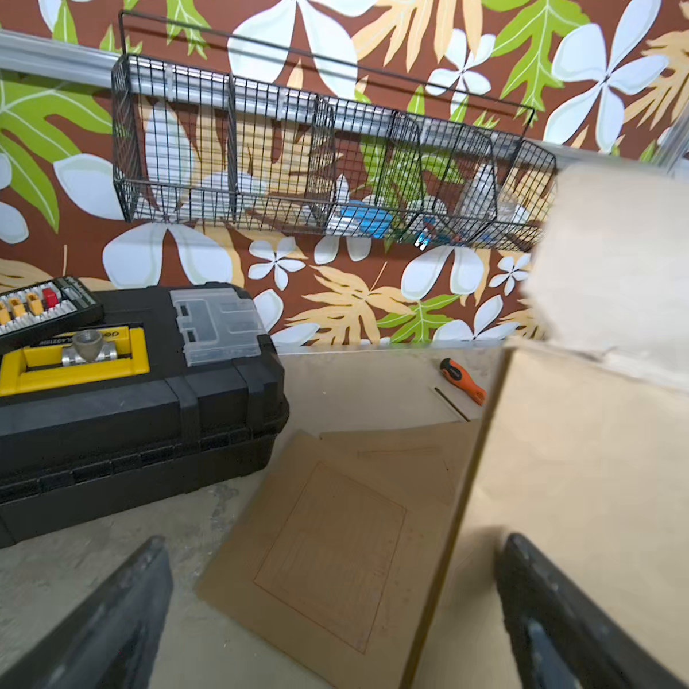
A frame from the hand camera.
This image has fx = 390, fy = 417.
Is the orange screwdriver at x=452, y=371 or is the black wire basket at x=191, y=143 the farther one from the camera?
orange screwdriver
